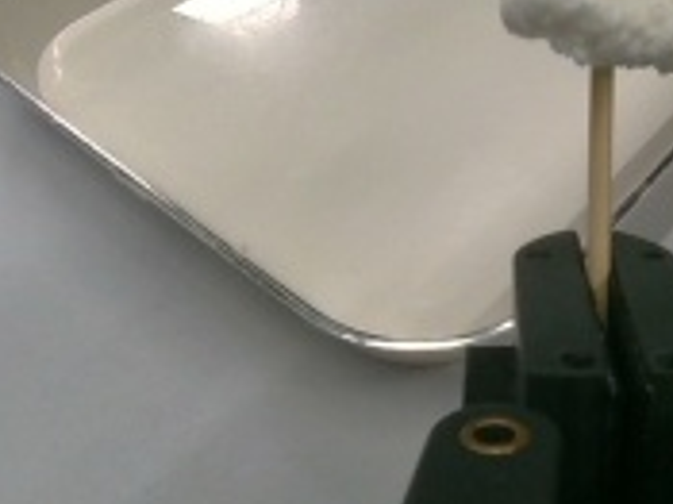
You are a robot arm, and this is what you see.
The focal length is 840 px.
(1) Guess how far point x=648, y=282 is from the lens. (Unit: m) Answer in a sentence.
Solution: Measured from the camera, point x=648, y=282 is 0.085 m away.
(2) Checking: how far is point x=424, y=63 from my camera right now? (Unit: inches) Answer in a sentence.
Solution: The distance between the lens and point x=424, y=63 is 8.1 in.
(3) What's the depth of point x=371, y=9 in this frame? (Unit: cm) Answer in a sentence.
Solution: Point x=371, y=9 appears at a camera distance of 21.8 cm.
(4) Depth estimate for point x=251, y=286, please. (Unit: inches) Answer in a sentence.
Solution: Point x=251, y=286 appears at a camera distance of 6.8 in.
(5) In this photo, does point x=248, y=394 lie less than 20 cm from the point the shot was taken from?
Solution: yes
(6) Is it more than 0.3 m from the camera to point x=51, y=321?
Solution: no
